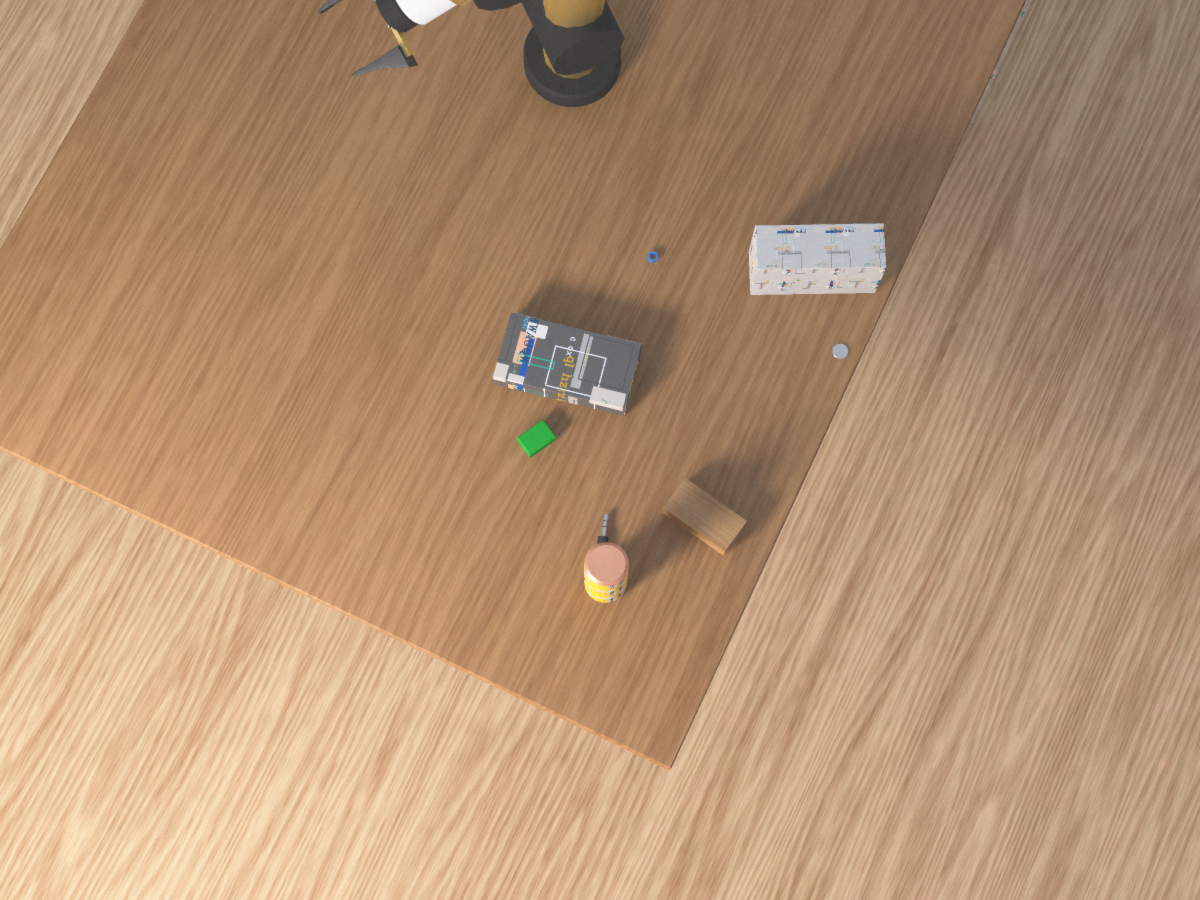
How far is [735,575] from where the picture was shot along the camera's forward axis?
96.47 inches

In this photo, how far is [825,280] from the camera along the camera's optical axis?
2484 mm

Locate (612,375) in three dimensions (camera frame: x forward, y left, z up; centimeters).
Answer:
(247.1, -1.6, 9.4)

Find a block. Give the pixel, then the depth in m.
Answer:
(704, 516), 2.437 m

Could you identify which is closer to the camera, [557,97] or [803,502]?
[557,97]

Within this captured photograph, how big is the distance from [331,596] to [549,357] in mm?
407

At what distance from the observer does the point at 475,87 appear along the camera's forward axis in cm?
260.2

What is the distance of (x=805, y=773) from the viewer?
10.400 feet

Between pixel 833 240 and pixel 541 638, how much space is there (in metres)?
0.618

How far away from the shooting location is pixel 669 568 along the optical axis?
8.044 feet

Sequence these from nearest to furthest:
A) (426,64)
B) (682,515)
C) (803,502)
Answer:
(682,515)
(426,64)
(803,502)

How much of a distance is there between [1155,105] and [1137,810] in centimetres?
123.1

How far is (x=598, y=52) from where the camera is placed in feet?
8.128

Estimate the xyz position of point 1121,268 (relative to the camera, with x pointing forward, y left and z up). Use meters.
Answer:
(3.375, -0.902, 0.314)

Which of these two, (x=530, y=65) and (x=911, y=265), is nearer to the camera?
(x=530, y=65)

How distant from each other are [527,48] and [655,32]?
0.586ft

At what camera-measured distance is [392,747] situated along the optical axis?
3175 millimetres

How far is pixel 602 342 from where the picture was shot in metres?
2.481
